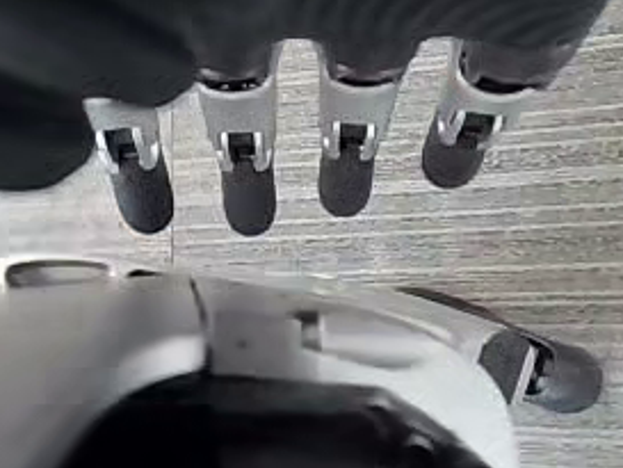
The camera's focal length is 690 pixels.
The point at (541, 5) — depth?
About 9.3 centimetres
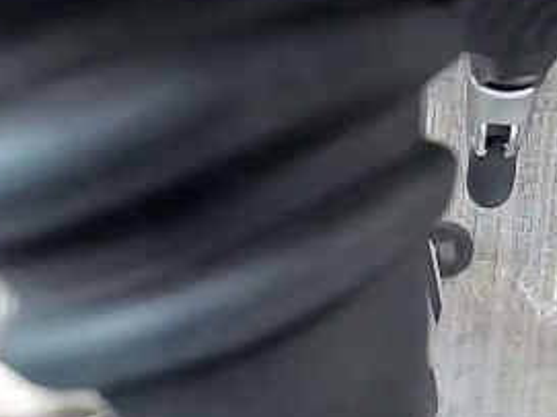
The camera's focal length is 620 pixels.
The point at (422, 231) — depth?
About 6.7 centimetres
